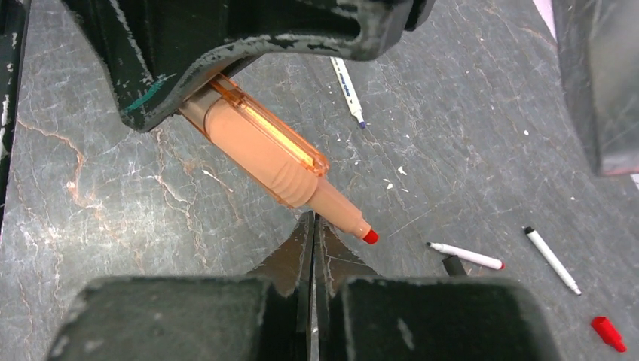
The spot at (129, 192) lies at roughly 28 cm from the camera.
Weighing the spot at (107, 99) against the spot at (377, 65) for camera distance, the nearer is the spot at (107, 99).
The spot at (129, 192) and the spot at (78, 50) sit about 16 cm from each other.
